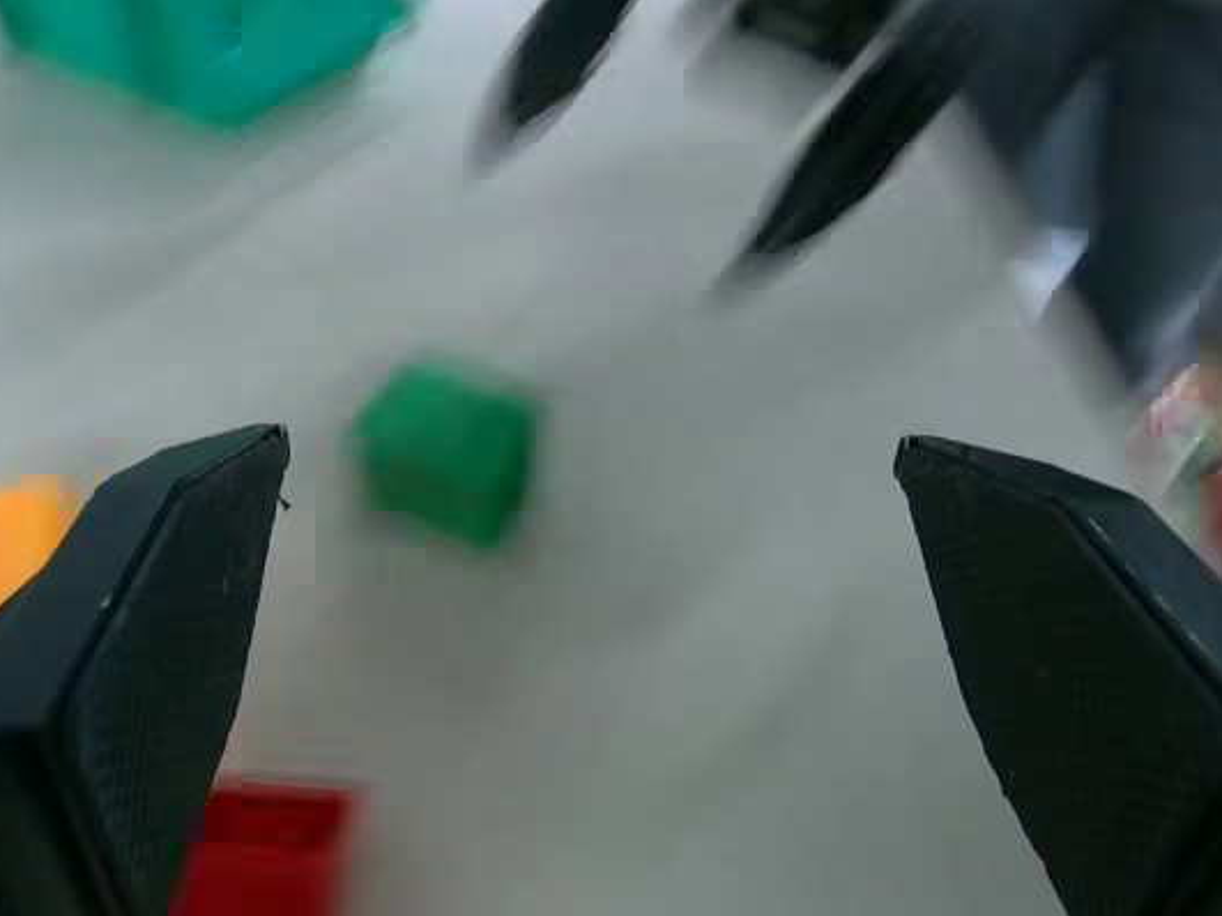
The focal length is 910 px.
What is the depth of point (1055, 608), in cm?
7.4
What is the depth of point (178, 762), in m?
0.07
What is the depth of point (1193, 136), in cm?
83.6
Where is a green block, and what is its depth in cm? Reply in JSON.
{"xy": [449, 454], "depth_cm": 22.4}
